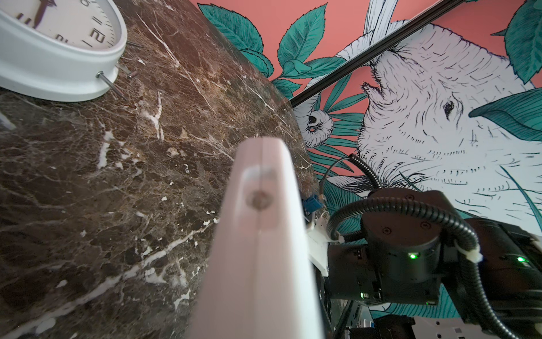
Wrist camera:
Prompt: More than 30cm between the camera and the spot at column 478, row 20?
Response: Yes

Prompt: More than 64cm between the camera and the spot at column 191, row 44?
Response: No

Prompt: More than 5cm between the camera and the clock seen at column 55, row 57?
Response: Yes

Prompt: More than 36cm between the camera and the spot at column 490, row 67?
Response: Yes

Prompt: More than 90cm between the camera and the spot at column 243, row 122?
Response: No

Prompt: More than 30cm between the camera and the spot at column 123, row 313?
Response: No

